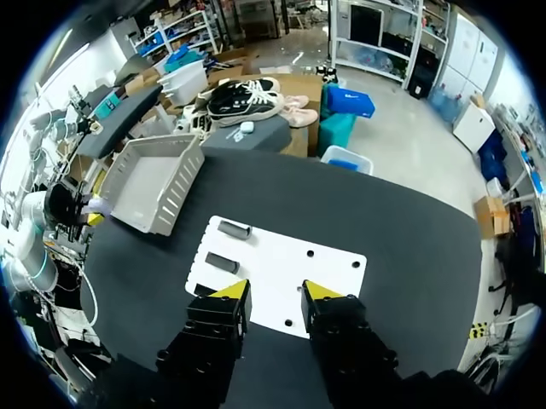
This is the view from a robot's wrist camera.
In the real scene, the surface at x=263, y=199 and the surface at x=331, y=175 are separated by 5.9 inches, point to point.
Relative to the camera, the surface at x=267, y=106 sits at a depth of 22.9 inches.
The surface at x=146, y=122 sits 64.8 inches from the camera.
From the viewpoint of this photo, the surface at x=177, y=182 is 13.2 inches away.
